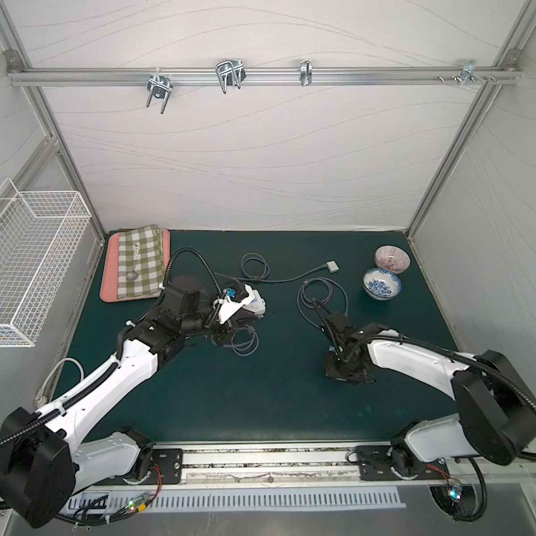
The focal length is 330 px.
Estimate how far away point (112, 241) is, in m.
1.191
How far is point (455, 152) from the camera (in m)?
0.992
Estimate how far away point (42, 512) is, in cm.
39.3
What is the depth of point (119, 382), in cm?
49.1
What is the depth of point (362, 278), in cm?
104.0
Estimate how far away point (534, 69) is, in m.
0.769
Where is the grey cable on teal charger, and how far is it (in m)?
(255, 266), 1.117 m
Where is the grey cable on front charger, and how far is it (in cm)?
(244, 337), 95.6 cm
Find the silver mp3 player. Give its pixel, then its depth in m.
(333, 267), 1.118 m
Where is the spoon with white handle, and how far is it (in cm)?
(133, 275), 109.2 cm
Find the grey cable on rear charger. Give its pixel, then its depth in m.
(326, 281), 1.101 m
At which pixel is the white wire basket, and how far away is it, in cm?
(0, 286), 69.0 cm
